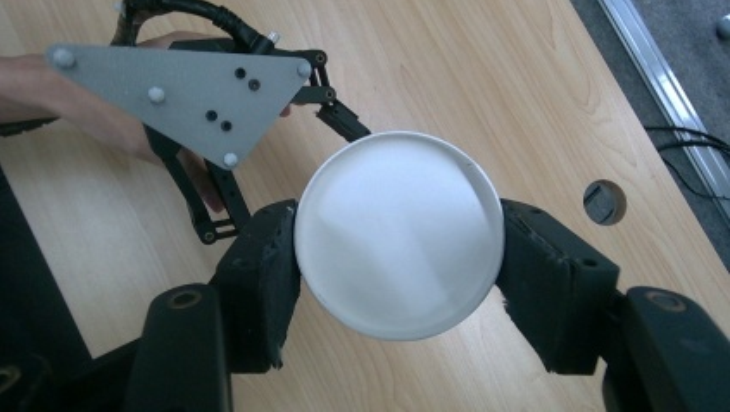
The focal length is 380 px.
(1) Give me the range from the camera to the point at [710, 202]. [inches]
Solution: 38.6 inches.
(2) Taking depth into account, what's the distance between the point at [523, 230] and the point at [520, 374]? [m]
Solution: 0.346 meters.
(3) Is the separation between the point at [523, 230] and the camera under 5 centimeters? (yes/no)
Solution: No.
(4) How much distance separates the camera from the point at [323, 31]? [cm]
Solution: 38.4 centimeters.
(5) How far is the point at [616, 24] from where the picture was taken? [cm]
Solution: 100.9 centimeters.
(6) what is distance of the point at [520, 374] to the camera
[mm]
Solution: 369 millimeters.
